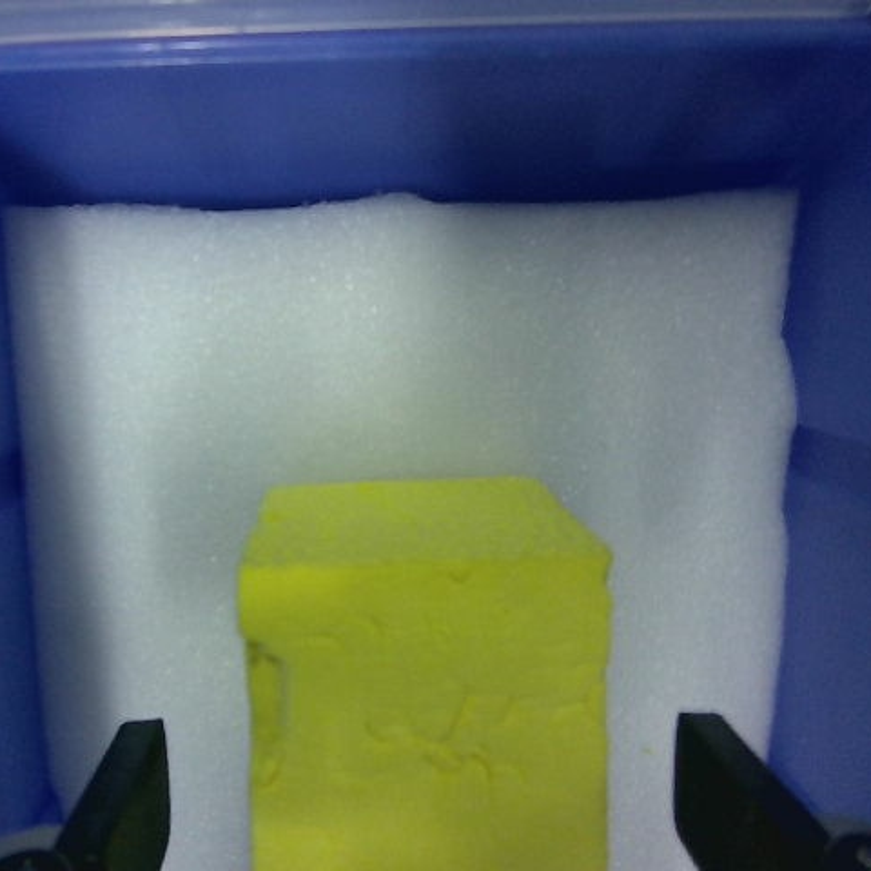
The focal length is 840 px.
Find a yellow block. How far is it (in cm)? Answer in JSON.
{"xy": [423, 617], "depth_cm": 13.1}
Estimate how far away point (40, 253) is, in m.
0.181
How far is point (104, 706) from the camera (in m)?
0.196
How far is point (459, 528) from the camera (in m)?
0.147
